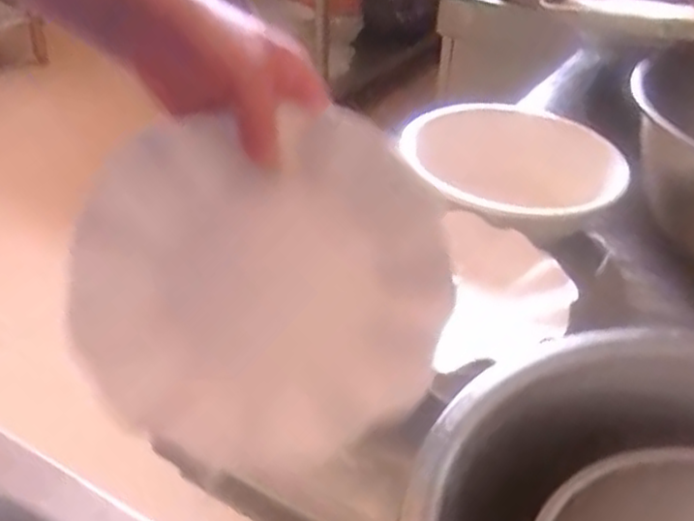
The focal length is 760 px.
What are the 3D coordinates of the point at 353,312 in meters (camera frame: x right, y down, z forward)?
(0.004, 0.029, 0.430)

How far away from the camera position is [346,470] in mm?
524

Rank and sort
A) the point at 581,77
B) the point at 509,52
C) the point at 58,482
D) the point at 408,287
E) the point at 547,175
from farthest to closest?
the point at 509,52 > the point at 581,77 > the point at 547,175 > the point at 58,482 > the point at 408,287

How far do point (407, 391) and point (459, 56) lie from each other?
1096mm

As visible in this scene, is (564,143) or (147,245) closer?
(147,245)

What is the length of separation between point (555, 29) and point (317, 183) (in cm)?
86.6

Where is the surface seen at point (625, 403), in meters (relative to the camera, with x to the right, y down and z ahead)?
(0.178, 0.091, 0.477)

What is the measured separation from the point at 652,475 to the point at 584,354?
80mm

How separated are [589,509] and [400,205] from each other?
0.691 ft

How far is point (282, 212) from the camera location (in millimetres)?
461

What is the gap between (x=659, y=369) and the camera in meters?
0.46

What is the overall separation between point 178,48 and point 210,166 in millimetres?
69

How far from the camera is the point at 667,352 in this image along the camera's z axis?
0.45 m

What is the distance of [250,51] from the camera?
428 millimetres

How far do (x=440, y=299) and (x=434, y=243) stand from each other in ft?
0.11

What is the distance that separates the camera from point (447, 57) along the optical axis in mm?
1394

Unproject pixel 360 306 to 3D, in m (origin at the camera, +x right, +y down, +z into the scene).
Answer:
(0.008, 0.026, 0.430)

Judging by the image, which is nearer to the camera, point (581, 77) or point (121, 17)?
point (121, 17)

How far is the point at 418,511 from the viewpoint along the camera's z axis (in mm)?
341

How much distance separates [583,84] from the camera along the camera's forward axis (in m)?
1.02

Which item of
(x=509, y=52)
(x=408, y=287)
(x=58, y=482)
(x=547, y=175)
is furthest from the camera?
(x=509, y=52)

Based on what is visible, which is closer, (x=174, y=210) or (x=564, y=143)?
(x=174, y=210)

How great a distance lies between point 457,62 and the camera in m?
1.38
